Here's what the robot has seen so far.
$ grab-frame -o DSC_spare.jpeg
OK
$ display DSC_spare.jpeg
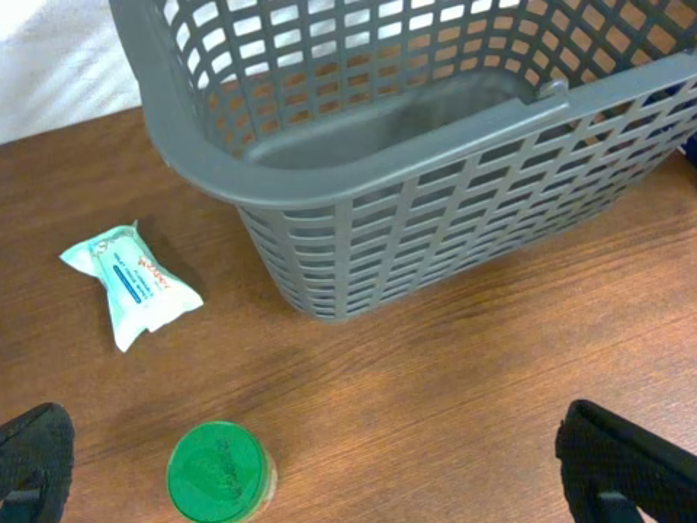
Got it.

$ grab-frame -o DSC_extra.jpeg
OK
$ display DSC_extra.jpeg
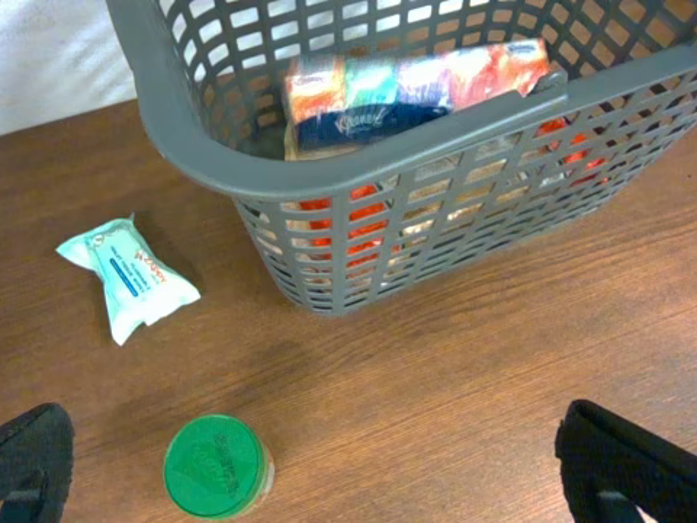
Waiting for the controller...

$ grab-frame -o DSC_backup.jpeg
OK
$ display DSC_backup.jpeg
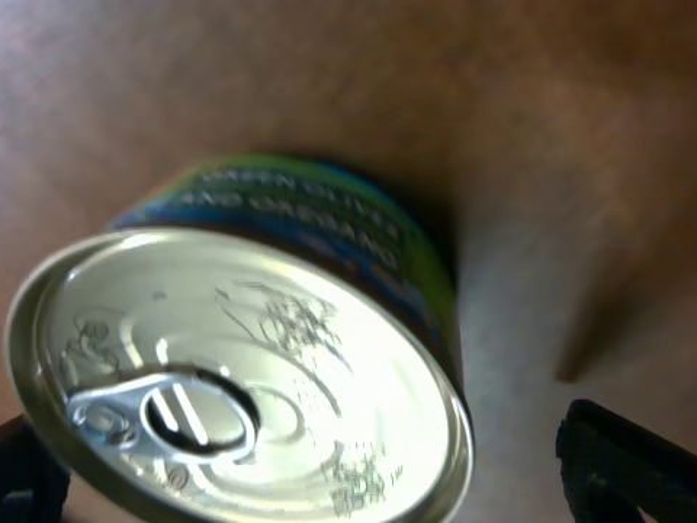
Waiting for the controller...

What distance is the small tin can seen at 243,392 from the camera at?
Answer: About 0.071 metres
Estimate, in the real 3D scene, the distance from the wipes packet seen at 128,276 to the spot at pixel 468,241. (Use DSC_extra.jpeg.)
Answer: About 0.312 metres
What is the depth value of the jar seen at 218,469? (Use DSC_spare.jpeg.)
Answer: About 0.314 metres
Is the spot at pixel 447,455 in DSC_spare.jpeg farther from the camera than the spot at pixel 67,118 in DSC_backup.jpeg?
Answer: Yes
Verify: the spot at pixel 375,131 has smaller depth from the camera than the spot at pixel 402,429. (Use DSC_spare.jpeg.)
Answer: No
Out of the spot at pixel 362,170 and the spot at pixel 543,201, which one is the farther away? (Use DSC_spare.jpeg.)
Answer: The spot at pixel 543,201
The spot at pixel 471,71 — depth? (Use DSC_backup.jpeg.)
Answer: About 0.075 metres
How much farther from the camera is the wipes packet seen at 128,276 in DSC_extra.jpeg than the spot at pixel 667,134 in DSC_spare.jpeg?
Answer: 0.111 metres
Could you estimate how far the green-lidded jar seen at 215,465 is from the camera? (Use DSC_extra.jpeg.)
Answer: About 0.314 metres
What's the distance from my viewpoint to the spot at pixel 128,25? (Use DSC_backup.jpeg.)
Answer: About 0.078 metres
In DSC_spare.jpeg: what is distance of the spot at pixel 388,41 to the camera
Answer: About 0.485 metres
